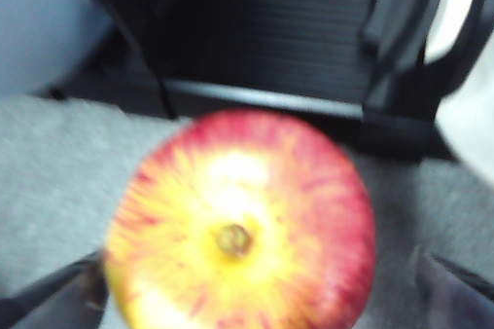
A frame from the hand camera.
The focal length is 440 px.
1. Checking: how far is the apple located at (x=239, y=243) from my camera right now? Answer in millimetres. No need to be exact. Leave out the unit.
99
2. teleop check: sideways distance from claw to the apple located at (x=239, y=243)? Answer in millimetres. No need to be exact.
6 left
